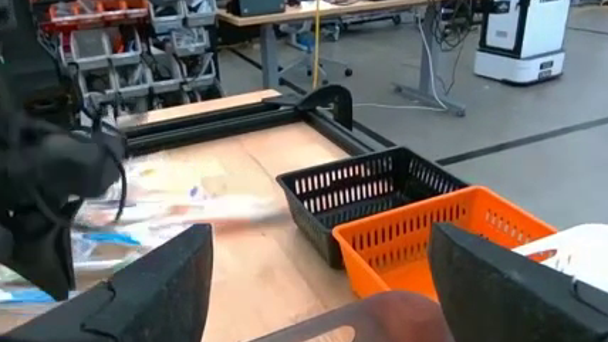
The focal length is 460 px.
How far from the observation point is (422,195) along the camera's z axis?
48.4 cm

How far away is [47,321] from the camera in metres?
0.060

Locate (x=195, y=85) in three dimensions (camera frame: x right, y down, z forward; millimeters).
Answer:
(-548, -429, 2274)

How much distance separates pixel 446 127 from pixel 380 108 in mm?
511

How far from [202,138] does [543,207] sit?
1828 mm

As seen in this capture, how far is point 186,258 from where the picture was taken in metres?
0.083

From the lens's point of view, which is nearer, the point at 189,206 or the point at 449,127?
the point at 189,206

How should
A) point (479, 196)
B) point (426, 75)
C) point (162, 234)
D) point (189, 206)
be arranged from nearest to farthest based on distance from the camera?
point (479, 196) < point (162, 234) < point (189, 206) < point (426, 75)

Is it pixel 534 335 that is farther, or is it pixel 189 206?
pixel 189 206

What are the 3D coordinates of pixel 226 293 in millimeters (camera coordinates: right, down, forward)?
(-66, 103, 387)

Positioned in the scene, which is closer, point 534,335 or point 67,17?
point 534,335

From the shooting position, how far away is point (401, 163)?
1.654ft

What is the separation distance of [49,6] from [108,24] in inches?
10.37

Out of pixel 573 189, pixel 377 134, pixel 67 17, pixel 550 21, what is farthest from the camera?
pixel 550 21

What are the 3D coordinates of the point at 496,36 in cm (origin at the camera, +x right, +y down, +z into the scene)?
(143.9, -101.4, 350.9)

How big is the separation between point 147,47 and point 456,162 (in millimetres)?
1671

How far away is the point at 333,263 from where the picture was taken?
0.402 meters

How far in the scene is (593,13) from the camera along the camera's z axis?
5.384 meters

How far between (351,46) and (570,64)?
6.513ft

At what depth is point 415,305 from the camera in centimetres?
26.5

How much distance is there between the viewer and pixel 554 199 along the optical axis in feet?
6.903

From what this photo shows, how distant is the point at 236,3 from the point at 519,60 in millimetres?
2269

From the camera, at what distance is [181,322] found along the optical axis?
80 mm
